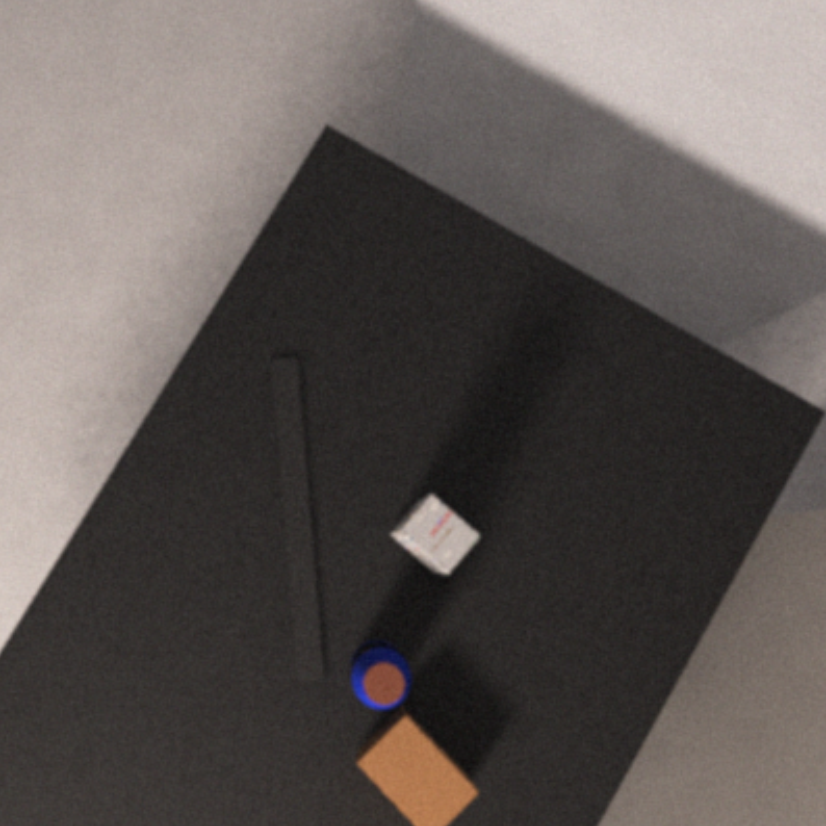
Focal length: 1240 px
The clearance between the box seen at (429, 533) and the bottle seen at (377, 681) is 7 centimeters.
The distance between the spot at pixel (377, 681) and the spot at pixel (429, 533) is 12 centimeters.
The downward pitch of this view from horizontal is 82 deg.
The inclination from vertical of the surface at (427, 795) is 90 deg.
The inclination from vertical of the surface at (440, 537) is 90 deg.
